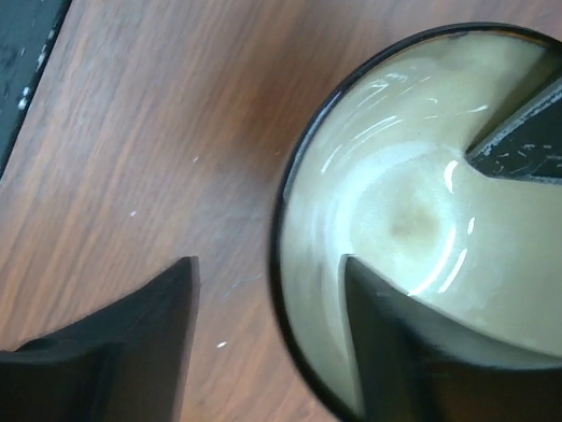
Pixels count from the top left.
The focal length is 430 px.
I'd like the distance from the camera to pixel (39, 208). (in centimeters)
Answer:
23.3
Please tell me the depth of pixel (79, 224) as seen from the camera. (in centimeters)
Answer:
24.1
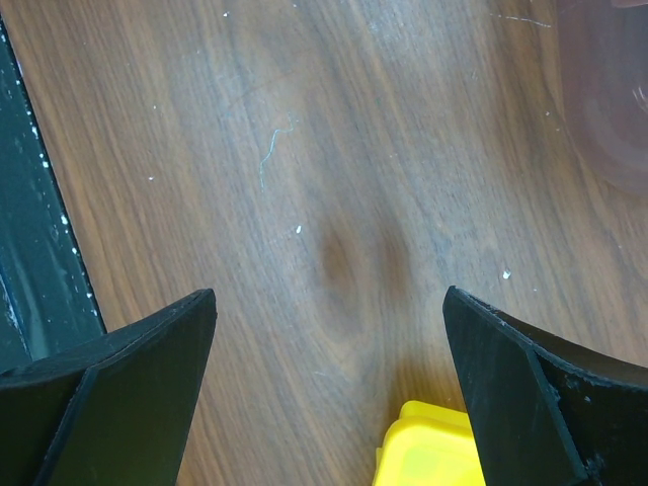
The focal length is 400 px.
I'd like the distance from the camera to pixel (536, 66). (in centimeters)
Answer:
24.6
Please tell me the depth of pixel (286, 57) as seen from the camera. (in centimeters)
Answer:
26.1
